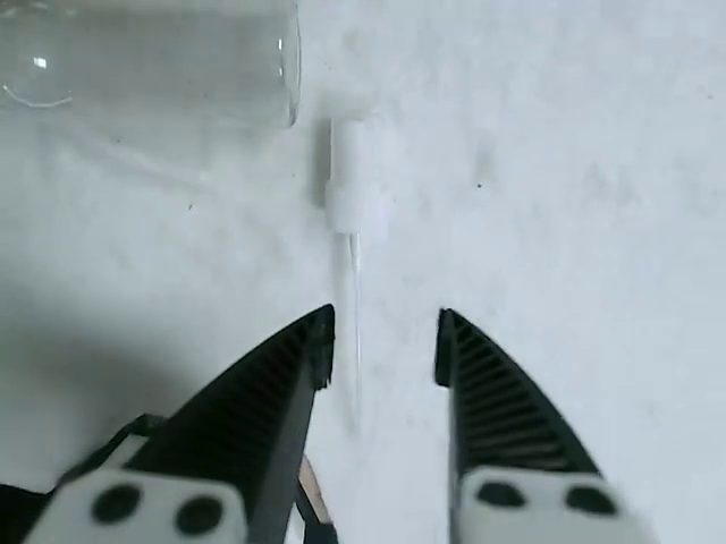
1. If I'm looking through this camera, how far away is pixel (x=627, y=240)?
20.8 cm
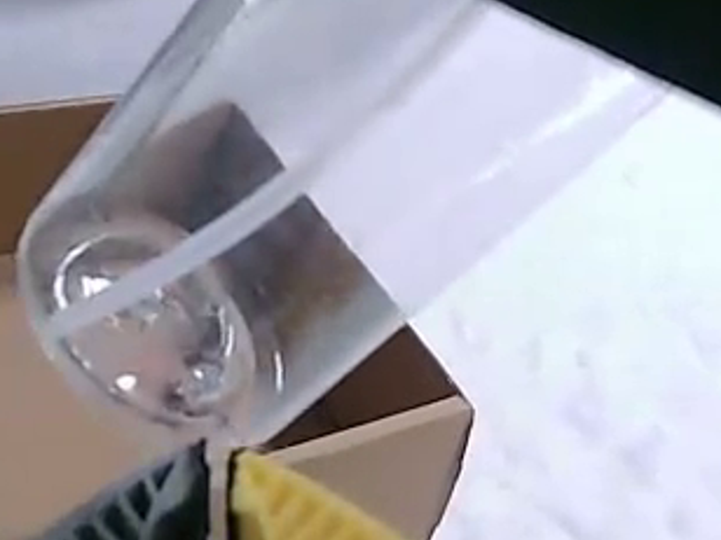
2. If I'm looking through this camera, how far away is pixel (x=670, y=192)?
38.2 cm
